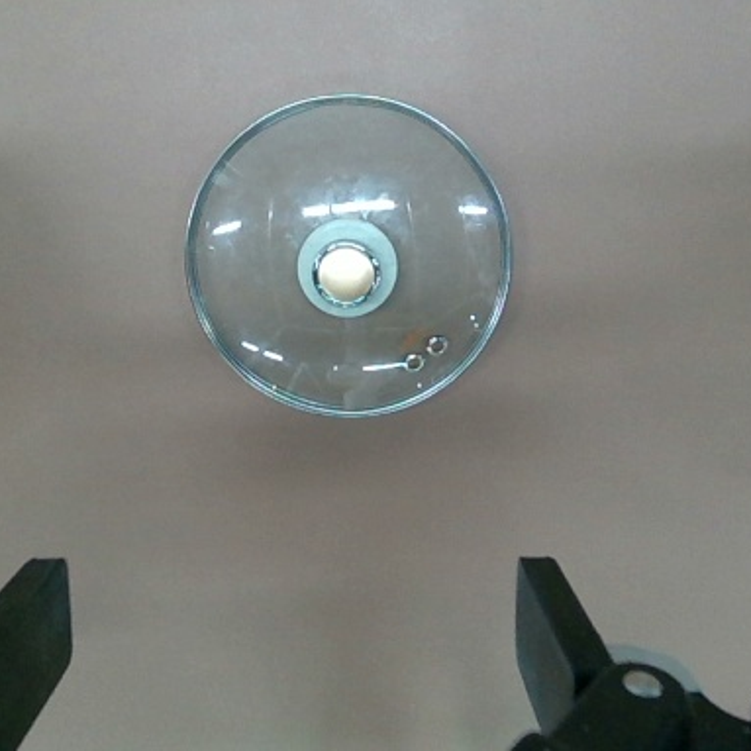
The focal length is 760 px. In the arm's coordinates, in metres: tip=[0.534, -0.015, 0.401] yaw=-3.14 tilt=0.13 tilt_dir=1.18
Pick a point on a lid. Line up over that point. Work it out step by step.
Lid: pixel (348, 251)
Going straight down, the gripper lands at: (354, 273)
Error right in the picture: about -0.004 m
Error up in the picture: about 0.014 m
Picture right, in the arm's axes = (cos(yaw), sin(yaw)) = (cos(-3.14), sin(-3.14)) = (-1.000, -0.002)
Picture up, in the arm's axes = (-sin(yaw), cos(yaw)) = (0.002, -1.000)
Move = error right * picture right + error up * picture up = -0.004 * (-1.000, -0.002) + 0.014 * (0.002, -1.000) = (0.004, -0.014) m
Goal = tip + move = (0.534, -0.015) + (0.004, -0.014) = (0.538, -0.029) m
Length of the move = sqrt(0.004^2 + (-0.014)^2) = 0.015 m
Lined up before moving (within 0.02 m)? 0.015 < 0.02, so yes
